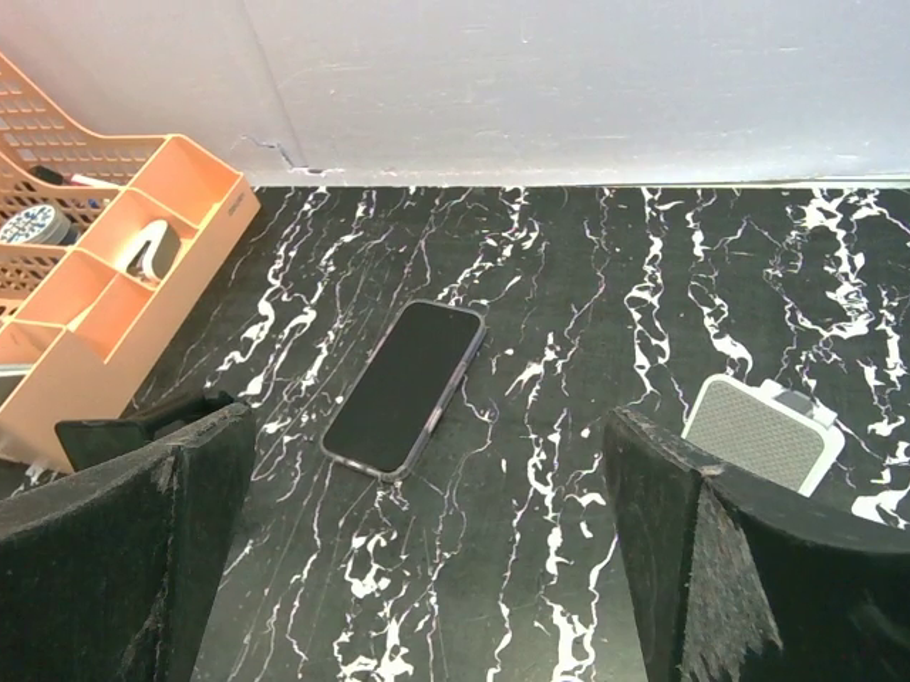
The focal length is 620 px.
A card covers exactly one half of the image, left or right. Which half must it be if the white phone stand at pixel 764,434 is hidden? Right.
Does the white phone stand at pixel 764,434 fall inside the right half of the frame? Yes.
